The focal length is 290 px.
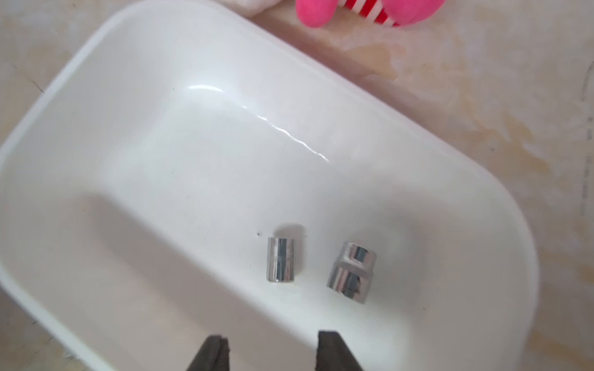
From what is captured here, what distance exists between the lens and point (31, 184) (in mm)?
141

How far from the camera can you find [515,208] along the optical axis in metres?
0.147

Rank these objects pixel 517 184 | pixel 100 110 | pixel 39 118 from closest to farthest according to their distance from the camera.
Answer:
pixel 39 118, pixel 100 110, pixel 517 184

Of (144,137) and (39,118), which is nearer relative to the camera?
(39,118)

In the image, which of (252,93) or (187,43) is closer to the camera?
(187,43)

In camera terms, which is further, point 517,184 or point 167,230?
point 517,184

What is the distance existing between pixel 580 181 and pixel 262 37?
23.9 centimetres

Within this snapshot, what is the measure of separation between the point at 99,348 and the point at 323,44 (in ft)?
0.749

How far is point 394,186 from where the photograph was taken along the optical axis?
0.634 feet

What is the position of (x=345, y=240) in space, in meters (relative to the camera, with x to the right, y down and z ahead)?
(0.031, 0.034, 0.197)

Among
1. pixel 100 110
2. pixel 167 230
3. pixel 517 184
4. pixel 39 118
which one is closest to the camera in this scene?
pixel 39 118

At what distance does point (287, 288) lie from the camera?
0.616 feet

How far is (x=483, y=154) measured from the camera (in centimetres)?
22.4

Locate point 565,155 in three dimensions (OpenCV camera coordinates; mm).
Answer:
(190, -20, 230)

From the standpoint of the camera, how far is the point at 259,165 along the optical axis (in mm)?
203

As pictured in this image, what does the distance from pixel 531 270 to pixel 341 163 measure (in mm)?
109

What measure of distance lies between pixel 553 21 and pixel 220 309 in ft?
1.074

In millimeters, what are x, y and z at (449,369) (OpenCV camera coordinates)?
(73, 84, 148)

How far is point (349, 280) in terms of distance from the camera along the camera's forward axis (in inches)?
6.82

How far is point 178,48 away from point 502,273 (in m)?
0.214

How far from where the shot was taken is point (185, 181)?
19.7 centimetres

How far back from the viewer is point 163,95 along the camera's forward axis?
0.204 metres

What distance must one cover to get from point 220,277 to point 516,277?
156 mm
